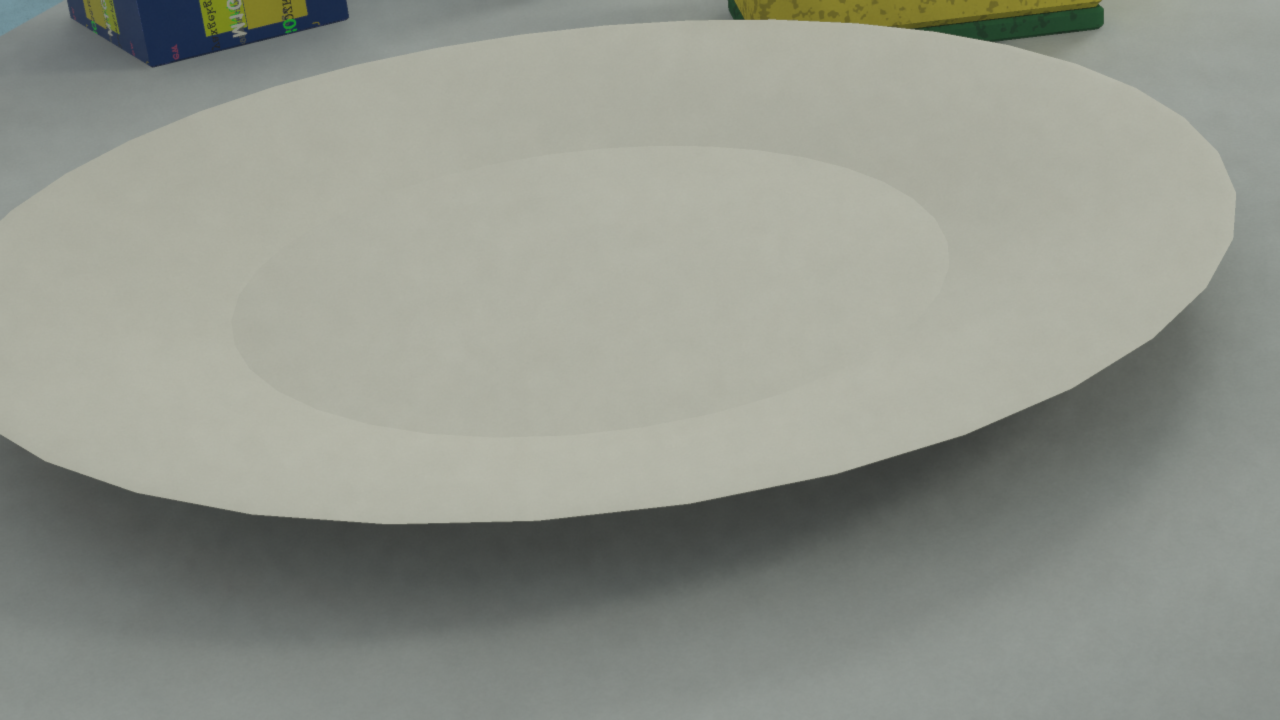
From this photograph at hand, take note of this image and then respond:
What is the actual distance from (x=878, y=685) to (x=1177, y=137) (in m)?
0.173

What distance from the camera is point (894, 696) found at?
26.8 cm

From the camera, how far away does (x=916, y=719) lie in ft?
0.864

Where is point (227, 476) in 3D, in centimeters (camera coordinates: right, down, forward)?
(-6.4, 1.8, 30.9)

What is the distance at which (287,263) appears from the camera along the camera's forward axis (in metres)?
0.420

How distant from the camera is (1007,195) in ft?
1.327

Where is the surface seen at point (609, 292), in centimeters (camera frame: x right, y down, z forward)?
(-0.6, -1.3, 39.0)

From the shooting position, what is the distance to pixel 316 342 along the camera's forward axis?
0.382 m

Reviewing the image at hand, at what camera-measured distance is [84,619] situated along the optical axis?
306 mm

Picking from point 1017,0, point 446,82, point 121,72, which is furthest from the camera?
point 121,72

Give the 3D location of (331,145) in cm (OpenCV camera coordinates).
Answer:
(-7.2, -5.0, 46.6)

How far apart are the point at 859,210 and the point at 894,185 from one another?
15mm

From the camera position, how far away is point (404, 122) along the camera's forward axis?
18.74 inches

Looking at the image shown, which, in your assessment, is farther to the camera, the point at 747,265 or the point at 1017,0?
the point at 1017,0

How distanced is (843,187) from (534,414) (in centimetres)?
11.5

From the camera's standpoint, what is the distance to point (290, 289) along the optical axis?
0.407m

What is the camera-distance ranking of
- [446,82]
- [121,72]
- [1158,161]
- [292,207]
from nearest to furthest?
[1158,161] < [292,207] < [446,82] < [121,72]

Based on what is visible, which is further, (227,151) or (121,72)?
(121,72)

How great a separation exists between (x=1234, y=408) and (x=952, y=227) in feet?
0.282

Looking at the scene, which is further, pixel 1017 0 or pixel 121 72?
pixel 121 72

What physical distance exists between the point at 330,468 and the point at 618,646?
6.0cm

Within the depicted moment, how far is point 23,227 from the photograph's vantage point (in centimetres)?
41.5

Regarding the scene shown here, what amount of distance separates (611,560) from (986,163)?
155mm
